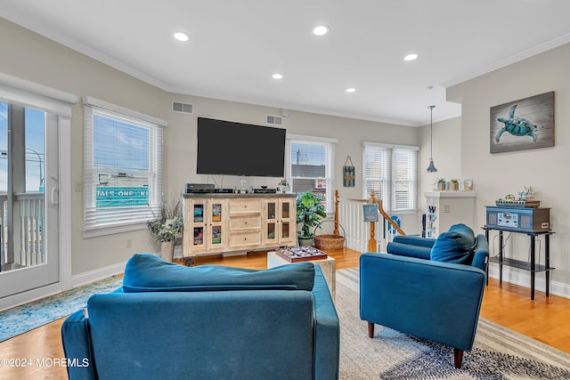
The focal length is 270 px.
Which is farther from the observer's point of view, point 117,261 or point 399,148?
point 399,148

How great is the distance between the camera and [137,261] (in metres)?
1.15

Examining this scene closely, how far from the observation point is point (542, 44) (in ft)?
9.73

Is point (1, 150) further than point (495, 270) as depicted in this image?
No

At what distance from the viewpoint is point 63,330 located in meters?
0.95

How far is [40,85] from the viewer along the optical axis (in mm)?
2705

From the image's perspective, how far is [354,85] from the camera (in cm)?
424

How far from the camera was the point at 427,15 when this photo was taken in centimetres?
250

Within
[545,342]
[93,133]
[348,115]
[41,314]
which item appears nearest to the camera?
[545,342]

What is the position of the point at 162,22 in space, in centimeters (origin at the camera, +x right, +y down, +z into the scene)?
(-118, -161, 263)

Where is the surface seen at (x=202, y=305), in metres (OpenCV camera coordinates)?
(-0.28, 0.40, 0.95)

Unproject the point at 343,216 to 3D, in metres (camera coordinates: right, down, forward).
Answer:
(1.15, 0.53, 5.39)

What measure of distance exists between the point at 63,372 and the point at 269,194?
3206 mm

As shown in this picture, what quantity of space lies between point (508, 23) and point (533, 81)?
929 millimetres

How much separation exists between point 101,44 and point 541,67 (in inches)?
192

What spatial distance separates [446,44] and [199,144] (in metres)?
3.39

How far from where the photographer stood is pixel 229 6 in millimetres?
2406

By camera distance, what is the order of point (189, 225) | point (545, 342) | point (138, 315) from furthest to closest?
1. point (189, 225)
2. point (545, 342)
3. point (138, 315)

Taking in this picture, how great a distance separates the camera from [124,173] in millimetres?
3693

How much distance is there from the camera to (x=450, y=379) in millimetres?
1615

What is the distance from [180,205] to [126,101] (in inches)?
65.2

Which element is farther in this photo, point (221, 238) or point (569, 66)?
point (221, 238)

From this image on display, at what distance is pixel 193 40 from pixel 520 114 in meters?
3.81
